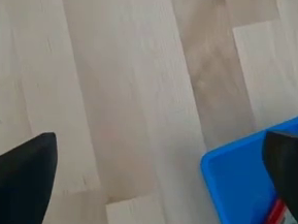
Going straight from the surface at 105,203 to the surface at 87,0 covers 0.172 m.
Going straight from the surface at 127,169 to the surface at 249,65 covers 0.139 m.
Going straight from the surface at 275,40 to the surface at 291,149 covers 0.232 m.
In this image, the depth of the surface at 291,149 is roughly 0.094 m.
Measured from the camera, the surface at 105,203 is 0.278 m away.
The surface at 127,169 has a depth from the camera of 0.281 m.
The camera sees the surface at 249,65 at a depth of 0.298 m.
